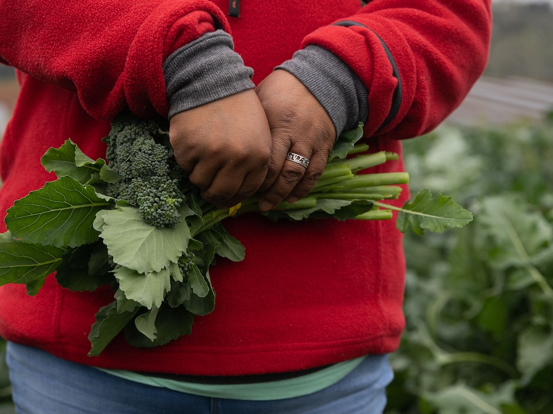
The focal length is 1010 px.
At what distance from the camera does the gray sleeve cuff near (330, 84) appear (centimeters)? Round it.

approximately 84 cm

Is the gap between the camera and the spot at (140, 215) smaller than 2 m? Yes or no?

yes

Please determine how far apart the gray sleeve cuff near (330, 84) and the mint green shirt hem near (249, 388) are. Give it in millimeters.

approximately 271 mm

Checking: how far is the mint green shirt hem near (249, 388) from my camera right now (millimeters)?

approximately 871 mm

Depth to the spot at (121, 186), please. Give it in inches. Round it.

approximately 33 in

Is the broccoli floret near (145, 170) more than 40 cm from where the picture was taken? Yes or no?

yes

